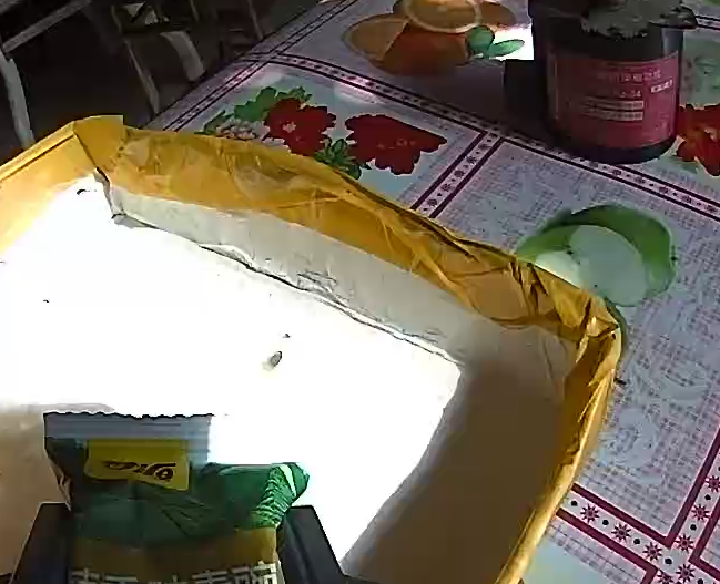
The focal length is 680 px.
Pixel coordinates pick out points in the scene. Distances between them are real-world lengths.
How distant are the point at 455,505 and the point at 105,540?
86mm

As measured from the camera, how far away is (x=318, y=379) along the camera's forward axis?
0.616 ft

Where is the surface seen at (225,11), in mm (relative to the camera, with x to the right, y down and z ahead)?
(-268, -631, 1415)

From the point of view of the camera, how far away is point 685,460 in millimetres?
159

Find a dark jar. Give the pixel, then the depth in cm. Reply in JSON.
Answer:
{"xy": [609, 69], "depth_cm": 21.5}

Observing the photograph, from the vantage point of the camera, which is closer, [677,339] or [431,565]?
[431,565]

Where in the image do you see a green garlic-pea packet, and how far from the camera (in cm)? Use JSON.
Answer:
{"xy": [176, 567], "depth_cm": 10.2}

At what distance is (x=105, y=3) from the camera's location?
1.48 meters

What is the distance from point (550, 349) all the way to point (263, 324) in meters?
0.09

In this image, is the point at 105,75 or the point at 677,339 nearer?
the point at 677,339

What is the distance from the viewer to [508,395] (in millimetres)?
173

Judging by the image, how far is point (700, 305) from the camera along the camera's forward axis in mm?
190

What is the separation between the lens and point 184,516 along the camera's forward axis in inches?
4.25

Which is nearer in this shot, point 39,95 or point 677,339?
point 677,339

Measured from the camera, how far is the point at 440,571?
147 mm

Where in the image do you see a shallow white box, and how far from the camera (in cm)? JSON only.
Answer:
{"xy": [293, 180], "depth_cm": 18.9}

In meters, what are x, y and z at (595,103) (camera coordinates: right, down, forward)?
(0.086, -0.066, 0.226)

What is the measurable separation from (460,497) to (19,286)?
0.525 feet

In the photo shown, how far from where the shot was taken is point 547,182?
0.778ft

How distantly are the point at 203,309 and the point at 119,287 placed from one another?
0.112 ft
